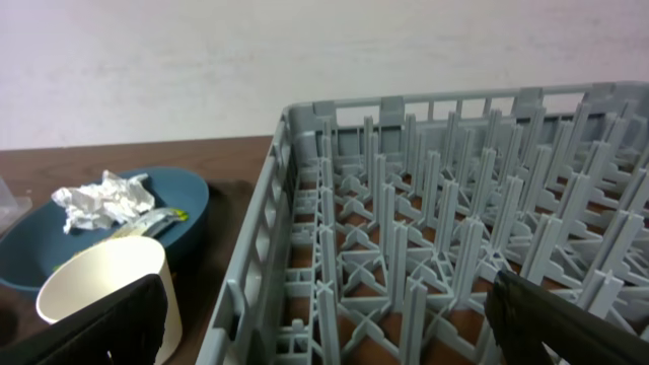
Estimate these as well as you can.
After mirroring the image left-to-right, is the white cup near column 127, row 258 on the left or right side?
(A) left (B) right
(B) right
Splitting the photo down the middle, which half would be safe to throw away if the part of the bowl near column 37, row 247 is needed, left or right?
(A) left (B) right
(B) right
